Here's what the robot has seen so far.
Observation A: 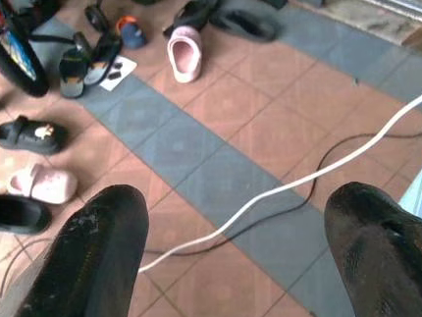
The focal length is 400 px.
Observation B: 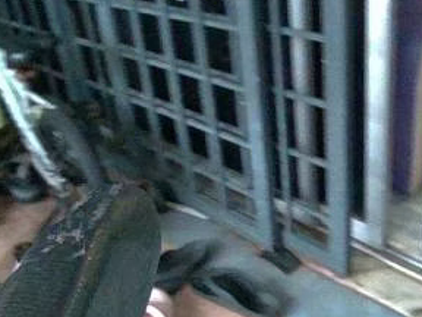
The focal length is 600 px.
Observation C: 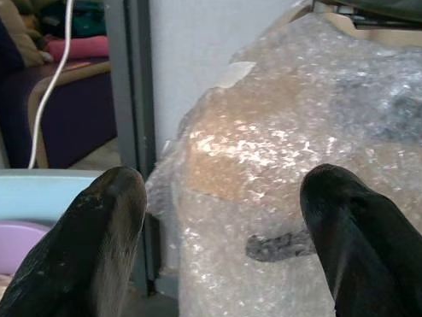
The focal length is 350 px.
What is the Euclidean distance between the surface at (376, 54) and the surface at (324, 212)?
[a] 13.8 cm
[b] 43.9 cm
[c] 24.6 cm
[a] 13.8 cm
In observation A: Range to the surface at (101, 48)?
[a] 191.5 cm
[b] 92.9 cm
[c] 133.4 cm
[c] 133.4 cm
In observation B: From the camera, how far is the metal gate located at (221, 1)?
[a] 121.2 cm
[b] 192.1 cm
[a] 121.2 cm
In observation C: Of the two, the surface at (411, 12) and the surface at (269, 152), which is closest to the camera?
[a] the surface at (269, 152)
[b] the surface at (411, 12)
[a] the surface at (269, 152)
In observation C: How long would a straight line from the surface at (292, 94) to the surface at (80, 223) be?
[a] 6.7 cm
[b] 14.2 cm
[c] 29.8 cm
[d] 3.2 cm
[b] 14.2 cm
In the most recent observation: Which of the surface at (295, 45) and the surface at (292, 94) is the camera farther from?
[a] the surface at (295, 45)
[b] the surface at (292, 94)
[a] the surface at (295, 45)
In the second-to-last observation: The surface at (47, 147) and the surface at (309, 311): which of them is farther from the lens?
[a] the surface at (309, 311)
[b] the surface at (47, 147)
[b] the surface at (47, 147)
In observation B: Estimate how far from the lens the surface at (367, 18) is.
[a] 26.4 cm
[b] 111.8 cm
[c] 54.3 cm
[b] 111.8 cm
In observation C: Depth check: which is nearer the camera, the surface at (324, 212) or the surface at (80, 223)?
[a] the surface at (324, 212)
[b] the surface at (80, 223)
[b] the surface at (80, 223)
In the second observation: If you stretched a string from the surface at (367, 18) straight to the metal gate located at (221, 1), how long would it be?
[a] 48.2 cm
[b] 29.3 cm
[b] 29.3 cm
